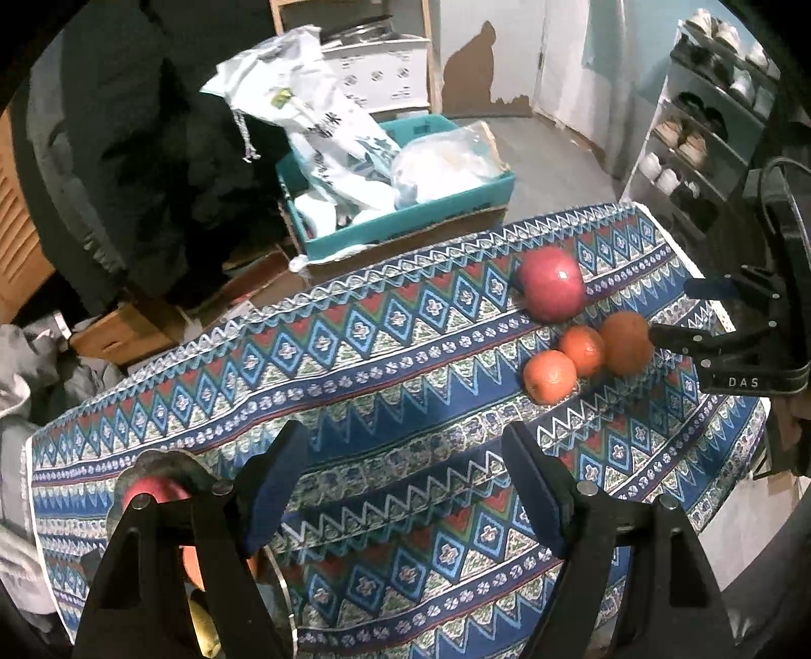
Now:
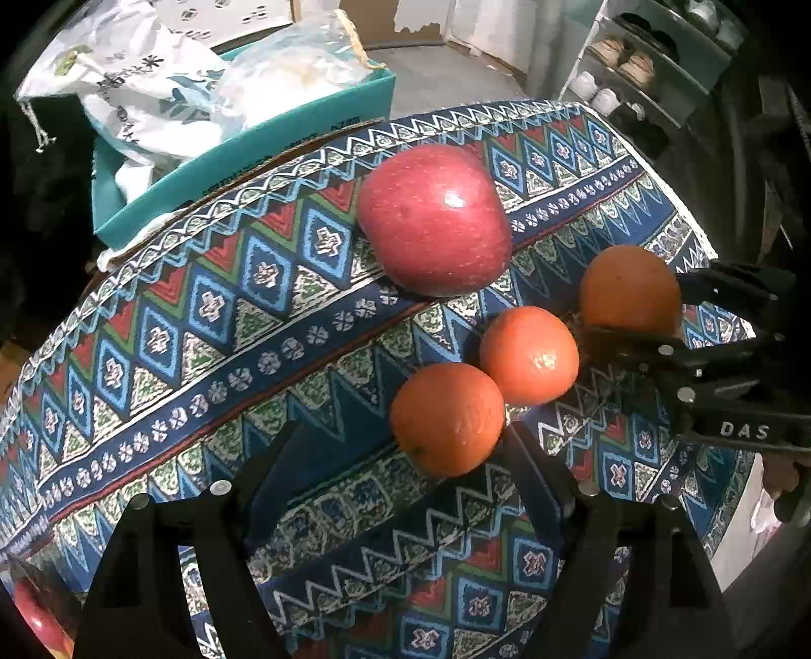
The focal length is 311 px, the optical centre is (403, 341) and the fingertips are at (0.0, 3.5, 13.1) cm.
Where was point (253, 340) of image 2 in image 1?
[425, 340]
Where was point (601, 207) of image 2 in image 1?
[641, 280]
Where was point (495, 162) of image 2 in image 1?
[579, 251]
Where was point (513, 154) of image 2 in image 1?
[590, 246]
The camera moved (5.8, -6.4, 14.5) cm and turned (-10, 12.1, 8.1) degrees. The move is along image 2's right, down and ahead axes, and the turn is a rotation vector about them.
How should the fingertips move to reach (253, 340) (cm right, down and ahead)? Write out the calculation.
In image 1: (425, 340)
Lens distortion: too large to triangulate
Estimated depth: about 14.0 cm
Right of the camera: about -7.4 cm
Down from the camera: about 0.0 cm
From the fingertips = (right, down, depth) - fingertips = (-7.4, 0.0, 14.0) - (0.0, 3.5, 13.1) = (-7.4, -3.5, 0.9) cm
Would the fingertips close on that exact spot? no
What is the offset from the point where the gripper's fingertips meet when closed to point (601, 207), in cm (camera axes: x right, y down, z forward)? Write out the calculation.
In image 1: (641, 280)
Lens distortion: too large to triangulate
Estimated depth: about 20.1 cm
Right of the camera: about 16.4 cm
Down from the camera: about -11.1 cm
From the fingertips = (right, down, depth) - fingertips = (16.4, -11.1, 20.1) - (0.0, 3.5, 13.1) = (16.4, -14.6, 7.0) cm
Would the fingertips close on that exact spot? no
